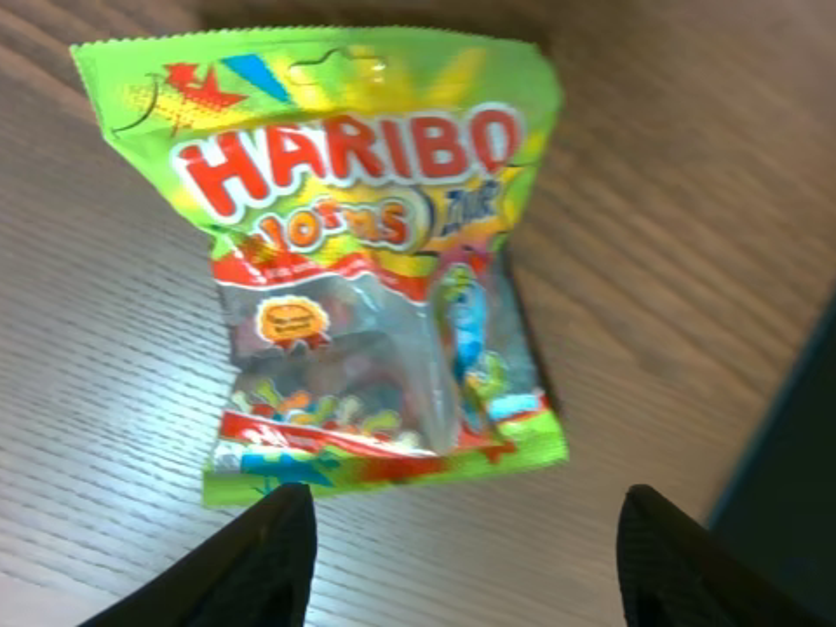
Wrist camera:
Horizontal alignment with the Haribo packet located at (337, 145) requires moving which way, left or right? Left
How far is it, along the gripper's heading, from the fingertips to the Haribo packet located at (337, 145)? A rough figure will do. Approx. 10cm
